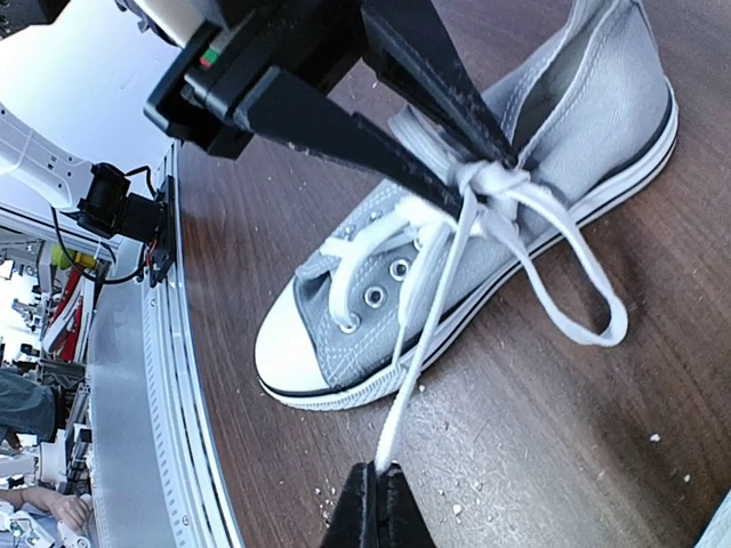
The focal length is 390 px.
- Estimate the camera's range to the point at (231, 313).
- The camera sees the point at (231, 313) at a depth of 318 millimetres.
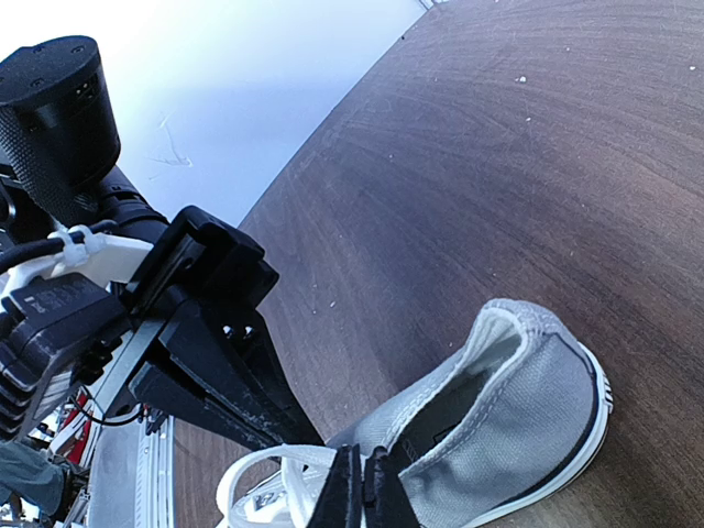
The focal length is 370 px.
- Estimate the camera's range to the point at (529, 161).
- The camera sees the point at (529, 161) at a depth of 213 millimetres.
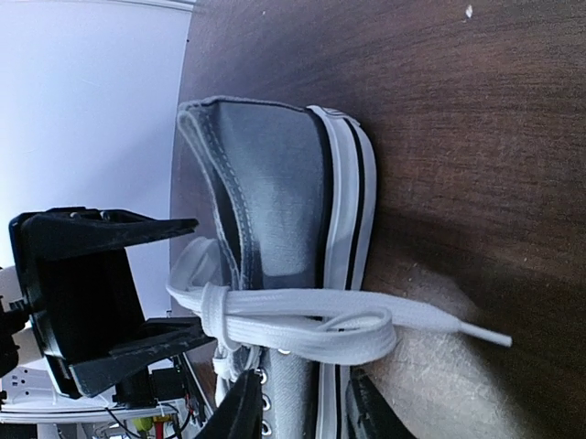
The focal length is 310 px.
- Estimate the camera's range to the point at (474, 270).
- The camera sees the point at (474, 270) at a depth of 92 millimetres.
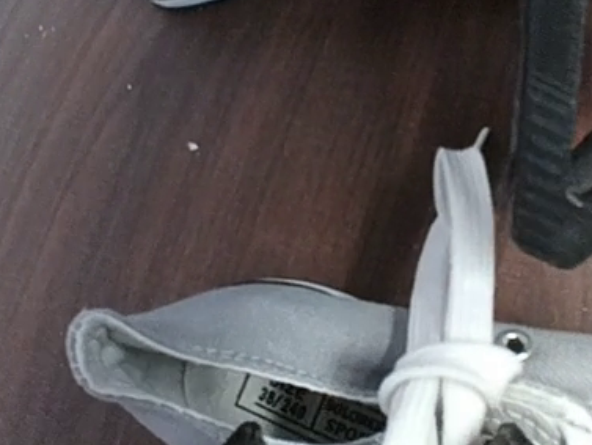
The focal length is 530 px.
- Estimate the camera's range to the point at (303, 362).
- The camera sees the point at (303, 362) at a depth of 122 millimetres.
